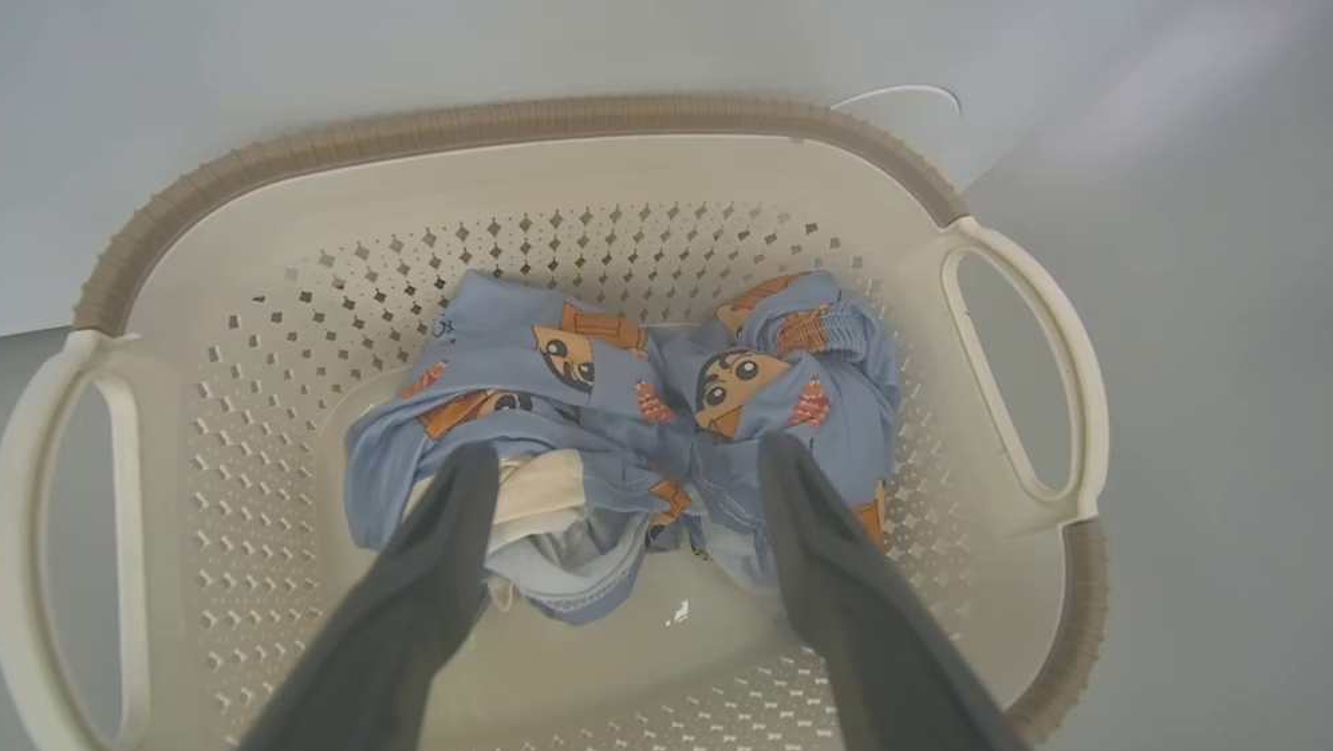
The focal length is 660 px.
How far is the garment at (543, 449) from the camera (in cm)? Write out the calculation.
Physical size ≈ 12.4 cm
Edges: (399, 396), (688, 503)
Size in pixels = √((688 - 399)² + (503 - 396)²) = 308 px
Distance = focal length · physical size / size in pixels = 660 · 12.4 / 308 = 26.6 cm
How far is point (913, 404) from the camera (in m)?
0.282
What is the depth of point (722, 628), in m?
0.307
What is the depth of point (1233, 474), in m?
0.400
